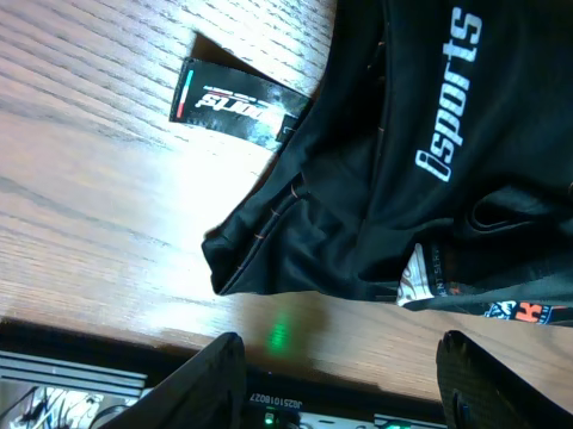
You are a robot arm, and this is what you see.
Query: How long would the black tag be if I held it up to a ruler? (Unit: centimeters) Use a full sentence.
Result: The overall length of the black tag works out to 4.6 cm.
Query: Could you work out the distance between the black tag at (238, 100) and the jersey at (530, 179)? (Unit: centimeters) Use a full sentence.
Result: The Euclidean distance from the black tag to the jersey measures 12.0 cm.
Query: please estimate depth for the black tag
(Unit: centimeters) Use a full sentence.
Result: The camera is separated from the black tag by 14.9 cm.
